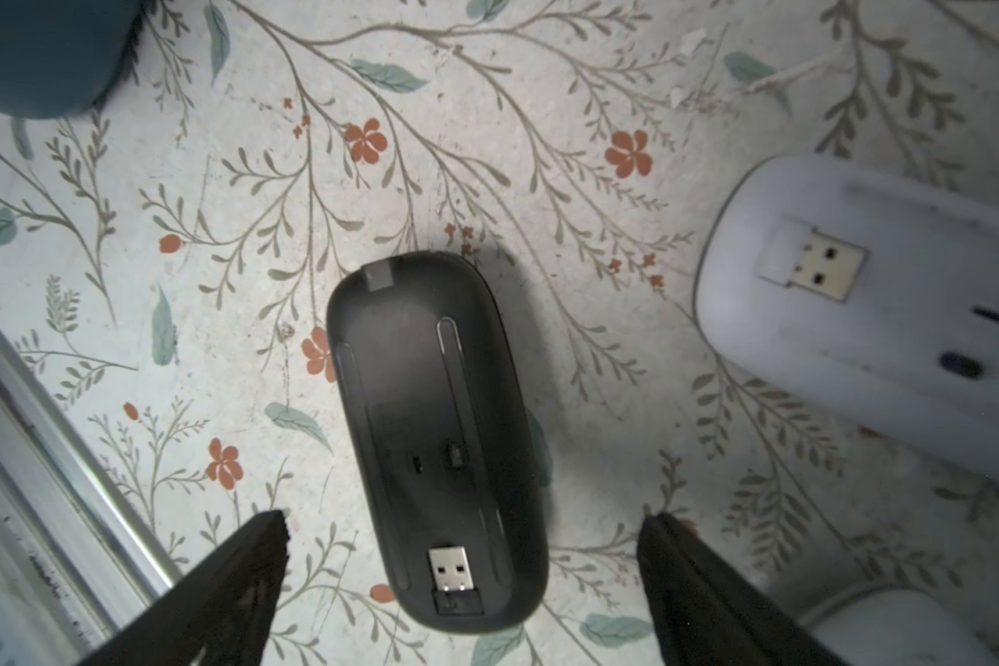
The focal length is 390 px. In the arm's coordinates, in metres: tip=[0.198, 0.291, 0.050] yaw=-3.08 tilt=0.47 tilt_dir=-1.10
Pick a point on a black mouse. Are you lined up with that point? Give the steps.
Black mouse: pixel (438, 440)
Going straight down, the gripper lands at: (478, 506)
Offset right in the image: about -0.011 m
Offset up in the image: about 0.017 m
Image right, in the arm's axes = (cos(yaw), sin(yaw)) = (cos(-3.08), sin(-3.08)) = (-0.998, -0.062)
Image up, in the arm's axes = (-sin(yaw), cos(yaw)) = (0.062, -0.998)
Move = offset right * image right + offset up * image up = -0.011 * (-0.998, -0.062) + 0.017 * (0.062, -0.998) = (0.012, -0.016) m
New position = tip + move = (0.198, 0.291) + (0.012, -0.016) = (0.210, 0.275) m
Length of the move = sqrt(0.012^2 + (-0.016)^2) = 0.02000 m
Lined up (within 0.02 m)? 0.02000 >= 0.02, so no
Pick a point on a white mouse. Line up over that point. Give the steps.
White mouse: pixel (868, 342)
Going straight down, the gripper lands at: (478, 506)
Offset right in the image: about 0.090 m
Offset up in the image: about 0.045 m
Image right, in the arm's axes = (cos(yaw), sin(yaw)) = (cos(-3.08), sin(-3.08)) = (-0.998, -0.062)
Image up, in the arm's axes = (-sin(yaw), cos(yaw)) = (0.062, -0.998)
Move = offset right * image right + offset up * image up = 0.090 * (-0.998, -0.062) + 0.045 * (0.062, -0.998) = (-0.087, -0.050) m
New position = tip + move = (0.198, 0.291) + (-0.087, -0.050) = (0.111, 0.241) m
Length of the move = sqrt((-0.087)^2 + (-0.050)^2) = 0.100 m
Lined up before moving (within 0.02 m)? 0.100 >= 0.02, so no
